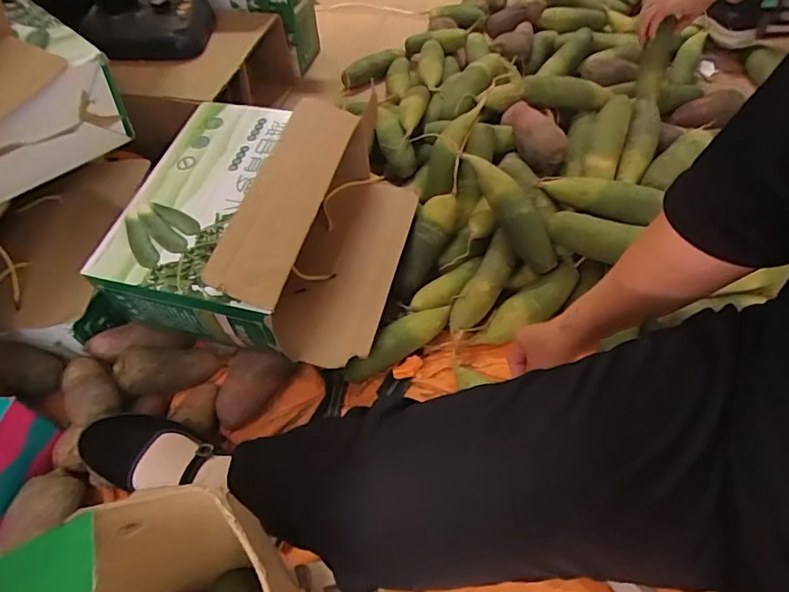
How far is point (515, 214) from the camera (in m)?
0.75
